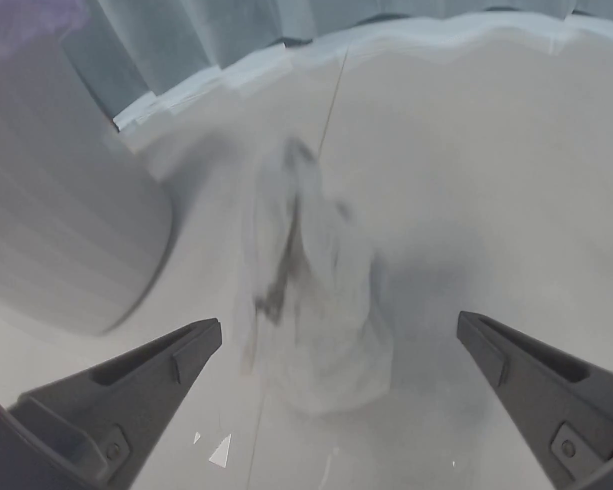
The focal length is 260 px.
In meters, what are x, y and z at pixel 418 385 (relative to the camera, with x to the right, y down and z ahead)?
(0.054, 0.073, 0.117)

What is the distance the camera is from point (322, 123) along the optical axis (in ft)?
0.830

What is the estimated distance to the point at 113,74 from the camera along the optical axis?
0.475 meters

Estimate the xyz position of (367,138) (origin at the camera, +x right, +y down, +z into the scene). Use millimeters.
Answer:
(55, -96, 217)

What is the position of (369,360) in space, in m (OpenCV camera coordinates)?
(0.032, 0.062, 0.133)

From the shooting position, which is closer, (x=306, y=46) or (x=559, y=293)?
(x=559, y=293)

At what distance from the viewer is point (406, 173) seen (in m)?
0.183

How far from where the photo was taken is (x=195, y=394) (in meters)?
0.156

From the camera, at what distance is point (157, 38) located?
1.290ft

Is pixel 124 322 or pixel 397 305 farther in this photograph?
pixel 124 322

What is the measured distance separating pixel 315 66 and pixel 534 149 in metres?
0.337

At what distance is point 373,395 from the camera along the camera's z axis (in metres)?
0.123

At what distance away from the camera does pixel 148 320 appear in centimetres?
19.9

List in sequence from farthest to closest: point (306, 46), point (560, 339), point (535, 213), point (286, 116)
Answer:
point (306, 46), point (286, 116), point (535, 213), point (560, 339)

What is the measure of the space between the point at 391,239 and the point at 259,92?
33.1cm

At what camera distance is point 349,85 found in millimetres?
279

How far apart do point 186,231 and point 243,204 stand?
0.063m

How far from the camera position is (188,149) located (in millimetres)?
331

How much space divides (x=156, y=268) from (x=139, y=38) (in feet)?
1.651

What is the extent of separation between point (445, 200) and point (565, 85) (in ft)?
0.742

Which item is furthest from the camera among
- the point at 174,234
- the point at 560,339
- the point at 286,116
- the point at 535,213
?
the point at 286,116

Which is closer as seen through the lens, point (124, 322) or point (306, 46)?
point (124, 322)

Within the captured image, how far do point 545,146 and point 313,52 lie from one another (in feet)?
1.347
